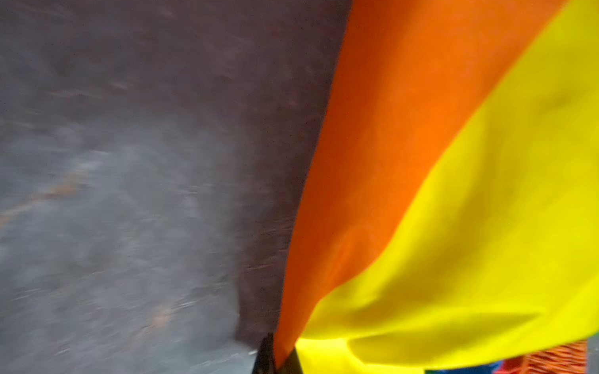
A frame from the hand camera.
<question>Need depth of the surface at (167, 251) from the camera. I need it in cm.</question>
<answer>Around 16.6 cm.</answer>
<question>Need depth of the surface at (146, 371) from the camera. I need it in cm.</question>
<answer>Around 18.1 cm.</answer>
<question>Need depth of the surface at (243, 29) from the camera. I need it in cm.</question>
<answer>Around 14.9 cm.</answer>
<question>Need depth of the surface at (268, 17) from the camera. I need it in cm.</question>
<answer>Around 15.0 cm.</answer>
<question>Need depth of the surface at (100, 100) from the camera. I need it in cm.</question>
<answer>Around 14.3 cm.</answer>
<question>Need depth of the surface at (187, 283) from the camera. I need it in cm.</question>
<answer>Around 17.3 cm.</answer>
